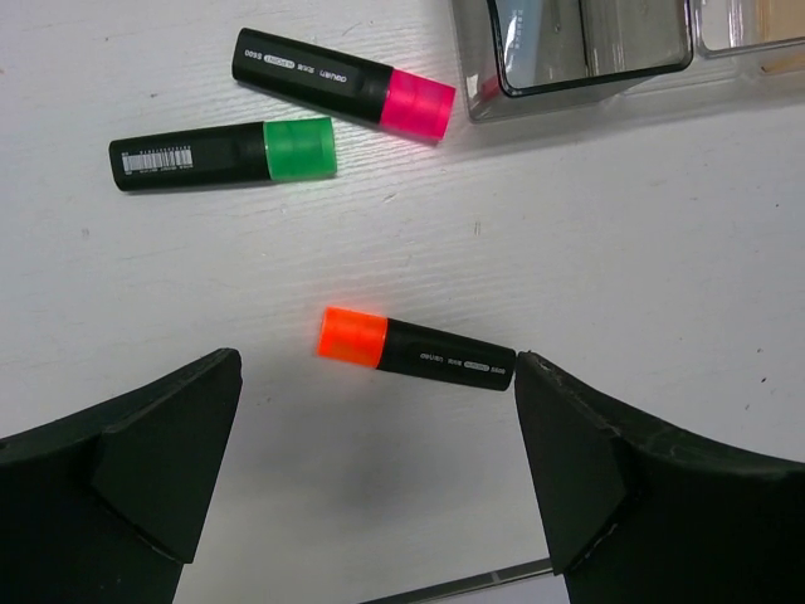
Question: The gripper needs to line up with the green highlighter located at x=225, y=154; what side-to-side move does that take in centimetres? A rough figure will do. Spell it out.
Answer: Left: seven centimetres

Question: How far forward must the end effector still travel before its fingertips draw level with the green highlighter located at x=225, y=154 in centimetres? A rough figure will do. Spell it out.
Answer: Twelve centimetres

